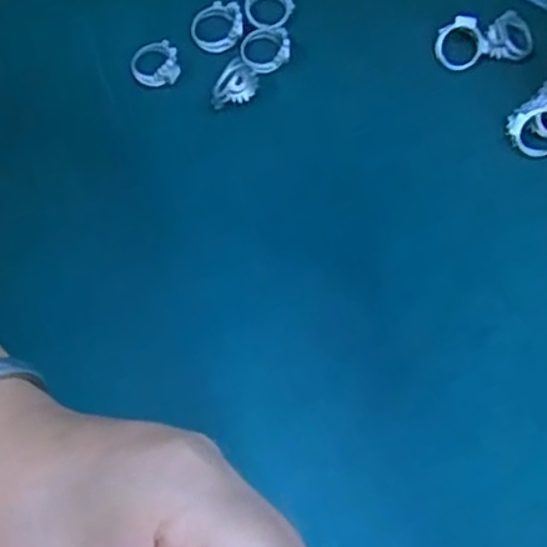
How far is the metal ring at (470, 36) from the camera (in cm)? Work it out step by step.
Opposite edges: (460, 15), (460, 72)
Physical size ≈ 2.5 cm
Size in the image = 72 - 15 = 57 px
Focal length ≈ 730 px
Depth = focal length · physical size / size in the image = 730 · 2.5 / 57 = 32.0 cm
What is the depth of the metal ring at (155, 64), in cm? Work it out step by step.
Opposite edges: (129, 67), (180, 67)
Physical size ≈ 2.3 cm
Size in the image = 180 - 129 = 51 px
Depth = focal length · physical size / size in the image = 730 · 2.3 / 51 = 32.9 cm
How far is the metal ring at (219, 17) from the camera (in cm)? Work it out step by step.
Opposite edges: (190, 28), (243, 28)
Physical size ≈ 2.4 cm
Size in the image = 243 - 190 = 53 px
Depth = focal length · physical size / size in the image = 730 · 2.4 / 53 = 33.1 cm
